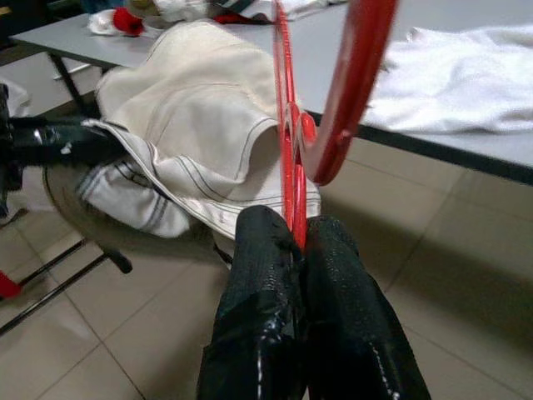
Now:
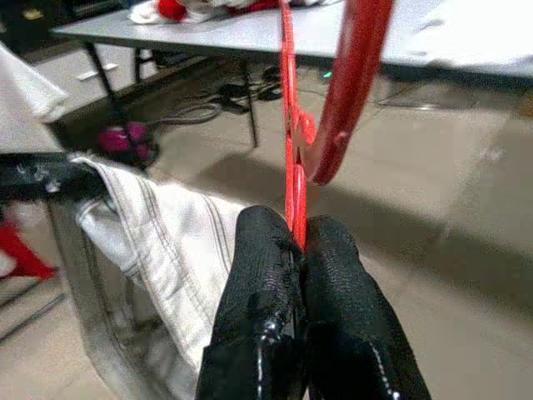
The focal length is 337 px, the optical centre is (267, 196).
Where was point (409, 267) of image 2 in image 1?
[384, 281]
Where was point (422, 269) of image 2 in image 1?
[398, 283]
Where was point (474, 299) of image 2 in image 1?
[447, 315]
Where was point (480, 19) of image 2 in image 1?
[437, 60]
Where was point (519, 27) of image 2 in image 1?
[473, 76]
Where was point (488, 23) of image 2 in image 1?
[444, 67]
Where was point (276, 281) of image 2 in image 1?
on the gripper
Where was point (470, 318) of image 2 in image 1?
[443, 335]
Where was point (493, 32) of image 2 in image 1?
[446, 81]
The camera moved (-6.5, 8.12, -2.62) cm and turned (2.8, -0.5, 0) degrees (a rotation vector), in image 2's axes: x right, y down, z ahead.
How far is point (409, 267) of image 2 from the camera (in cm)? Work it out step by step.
Match in image 1: (384, 281)
Lens distortion: small
Corrected for the turn = (384, 281) rotated by (-2.8, 0.5, 0) degrees = (389, 299)
Parallax in y = 299 − 267 = 32 px
Pixels from centre = 299 − 196 = 103 px
Depth = (focal length × move down − pixels from centre × move ahead) ÷ parallax = (337 × 8.12 − 103 × (-2.62)) ÷ 32 = (2736.44 − (-269.86)) ÷ 32 = 3006.3 ÷ 32 = 93.9 cm
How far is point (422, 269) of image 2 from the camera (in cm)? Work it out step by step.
Match in image 1: (398, 283)
Lens distortion: small
Corrected for the turn = (398, 283) rotated by (-2.8, 0.5, 0) degrees = (403, 301)
Parallax in y = 301 − 269 = 32 px
Pixels from centre = 301 − 196 = 105 px
Depth = (focal length × move down − pixels from centre × move ahead) ÷ parallax = (337 × 8.12 − 105 × (-2.62)) ÷ 32 = (2736.44 − (-275.1)) ÷ 32 = 3011.54 ÷ 32 = 94.1 cm
